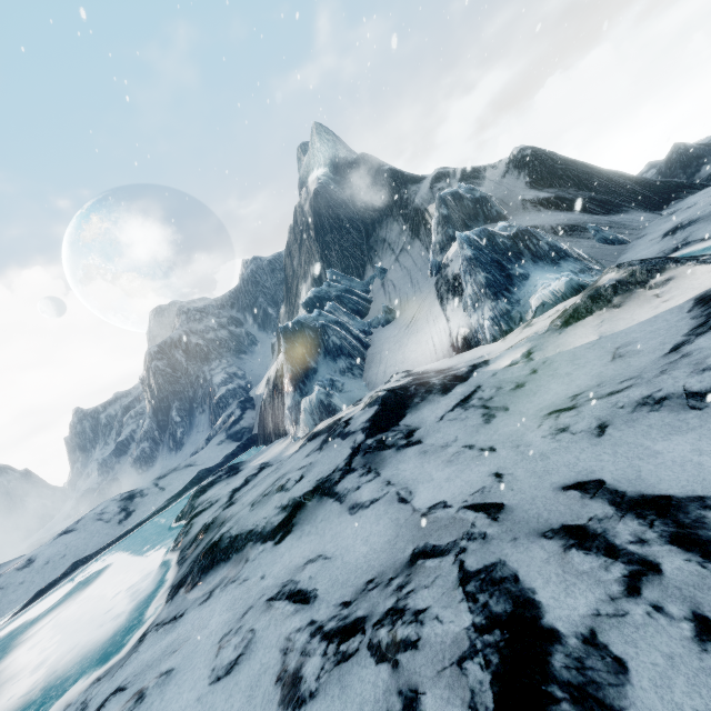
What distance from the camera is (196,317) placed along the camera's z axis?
74500 millimetres

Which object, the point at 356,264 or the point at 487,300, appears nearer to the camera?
the point at 487,300

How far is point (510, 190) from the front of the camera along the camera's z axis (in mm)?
29344

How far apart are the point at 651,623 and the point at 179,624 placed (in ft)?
29.7

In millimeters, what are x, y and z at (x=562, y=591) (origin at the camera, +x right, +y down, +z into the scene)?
(2040, 2324, 3500)

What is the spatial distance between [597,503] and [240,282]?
80.9 metres

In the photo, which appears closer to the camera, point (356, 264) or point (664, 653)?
point (664, 653)

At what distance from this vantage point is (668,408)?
5.62 meters

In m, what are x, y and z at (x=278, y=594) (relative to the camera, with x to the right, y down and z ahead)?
(-1.44, 4.47, 6.64)

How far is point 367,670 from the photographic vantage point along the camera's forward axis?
12.5 feet

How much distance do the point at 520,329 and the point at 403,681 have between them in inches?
574

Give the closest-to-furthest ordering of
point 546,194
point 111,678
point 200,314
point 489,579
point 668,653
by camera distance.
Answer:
point 668,653, point 489,579, point 111,678, point 546,194, point 200,314

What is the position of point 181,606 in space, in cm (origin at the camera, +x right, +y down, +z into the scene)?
(-451, 650, 922)

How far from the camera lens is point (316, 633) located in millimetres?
4934

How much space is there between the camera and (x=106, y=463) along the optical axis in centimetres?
6438

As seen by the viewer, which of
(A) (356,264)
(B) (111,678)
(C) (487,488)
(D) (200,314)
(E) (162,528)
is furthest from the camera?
(D) (200,314)

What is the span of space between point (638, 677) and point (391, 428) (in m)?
8.68

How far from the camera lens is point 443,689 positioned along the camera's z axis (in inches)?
121

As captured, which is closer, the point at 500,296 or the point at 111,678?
the point at 111,678

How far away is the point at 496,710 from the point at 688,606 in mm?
1791

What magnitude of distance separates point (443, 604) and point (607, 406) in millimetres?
4822

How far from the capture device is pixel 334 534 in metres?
7.79

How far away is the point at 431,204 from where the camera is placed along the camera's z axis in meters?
34.8
